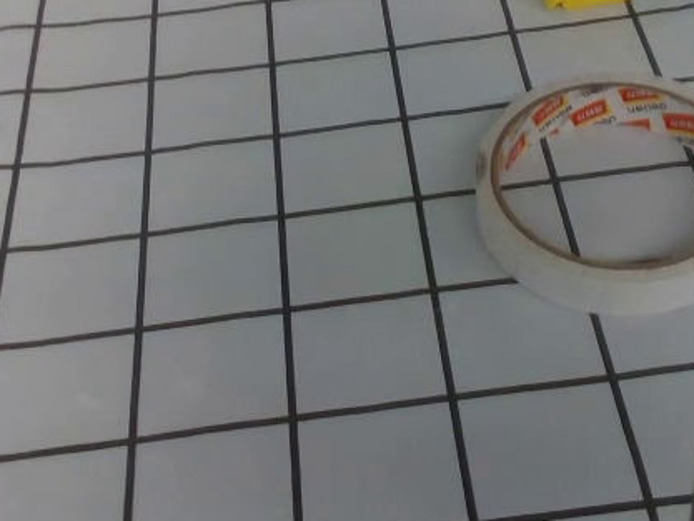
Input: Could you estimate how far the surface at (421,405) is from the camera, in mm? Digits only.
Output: 314
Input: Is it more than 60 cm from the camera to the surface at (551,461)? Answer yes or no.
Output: no
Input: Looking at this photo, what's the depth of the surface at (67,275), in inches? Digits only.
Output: 14.3
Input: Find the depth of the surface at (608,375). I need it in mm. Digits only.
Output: 313
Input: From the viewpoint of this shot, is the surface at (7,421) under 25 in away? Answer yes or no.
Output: yes
